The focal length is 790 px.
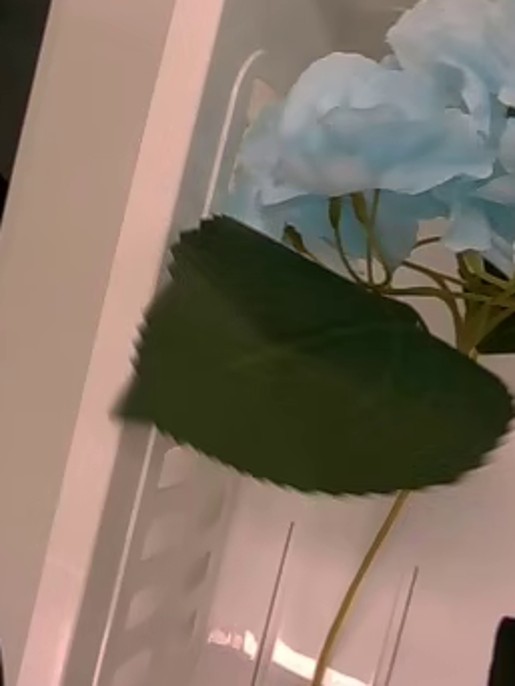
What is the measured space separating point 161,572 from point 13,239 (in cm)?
17.8

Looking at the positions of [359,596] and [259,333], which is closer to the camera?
[259,333]

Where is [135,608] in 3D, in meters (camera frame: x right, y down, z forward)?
(-0.042, 0.090, 0.280)

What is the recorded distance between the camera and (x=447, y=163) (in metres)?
0.22

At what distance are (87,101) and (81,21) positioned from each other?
40 millimetres

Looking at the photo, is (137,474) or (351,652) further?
(351,652)

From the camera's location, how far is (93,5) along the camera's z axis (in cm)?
36.0

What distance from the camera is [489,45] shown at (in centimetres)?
21.0

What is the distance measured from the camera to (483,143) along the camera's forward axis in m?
0.22

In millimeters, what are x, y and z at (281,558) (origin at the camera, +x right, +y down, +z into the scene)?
(10, 86, 328)

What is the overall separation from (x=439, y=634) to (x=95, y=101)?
272 millimetres

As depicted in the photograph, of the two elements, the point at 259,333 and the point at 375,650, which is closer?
the point at 259,333

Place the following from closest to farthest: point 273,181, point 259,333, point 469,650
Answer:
point 259,333 < point 273,181 < point 469,650

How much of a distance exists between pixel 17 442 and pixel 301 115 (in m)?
0.23

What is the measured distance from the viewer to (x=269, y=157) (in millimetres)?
238

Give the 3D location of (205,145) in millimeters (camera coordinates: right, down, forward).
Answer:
(-16, -61, 237)

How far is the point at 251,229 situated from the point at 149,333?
0.04m

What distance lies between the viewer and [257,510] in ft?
1.08

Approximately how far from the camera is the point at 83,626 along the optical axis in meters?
0.25

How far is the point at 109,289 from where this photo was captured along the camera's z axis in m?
0.24

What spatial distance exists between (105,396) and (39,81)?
203 mm

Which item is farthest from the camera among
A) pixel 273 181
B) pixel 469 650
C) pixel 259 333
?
pixel 469 650

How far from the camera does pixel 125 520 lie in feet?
0.83
